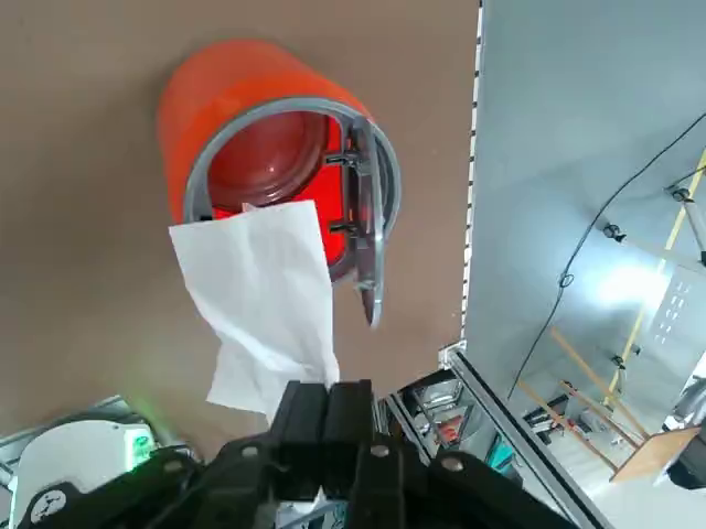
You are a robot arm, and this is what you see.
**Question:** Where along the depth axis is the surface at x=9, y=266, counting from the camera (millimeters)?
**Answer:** 452 millimeters.

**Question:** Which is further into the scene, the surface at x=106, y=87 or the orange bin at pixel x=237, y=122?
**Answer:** The surface at x=106, y=87.

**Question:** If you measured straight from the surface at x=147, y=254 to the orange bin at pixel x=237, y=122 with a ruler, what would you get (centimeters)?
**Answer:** 30.3 centimeters.

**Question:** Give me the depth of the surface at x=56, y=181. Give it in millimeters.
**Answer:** 426 millimeters.

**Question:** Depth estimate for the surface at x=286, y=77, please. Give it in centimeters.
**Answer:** 29.9 centimeters.

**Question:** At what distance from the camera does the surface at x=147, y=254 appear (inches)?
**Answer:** 19.9 inches.

